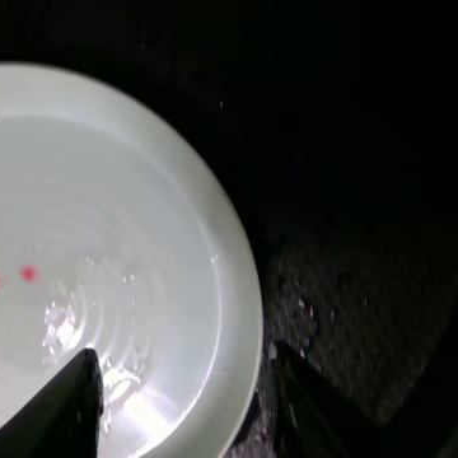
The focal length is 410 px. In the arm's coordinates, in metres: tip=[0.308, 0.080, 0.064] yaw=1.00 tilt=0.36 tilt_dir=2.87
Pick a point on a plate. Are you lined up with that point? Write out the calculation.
Plate: at (22, 234)
Where the gripper would land: (191, 304)
Error right in the image ~ -0.068 m
Error up in the image ~ 0.026 m
Image right, in the arm's axes = (cos(yaw), sin(yaw)) = (cos(1.00), sin(1.00)) = (0.540, 0.841)
Image up, in the arm's axes = (-sin(yaw), cos(yaw)) = (-0.841, 0.540)
Move = error right * image right + error up * image up = -0.068 * (0.540, 0.841) + 0.026 * (-0.841, 0.540) = (-0.059, -0.043) m
Goal = tip + move = (0.308, 0.080) + (-0.059, -0.043) = (0.249, 0.037) m
Distance to move = sqrt((-0.059)**2 + (-0.043)**2) = 0.073 m
Lined up (within 0.02 m)? 0.073 >= 0.02, so no
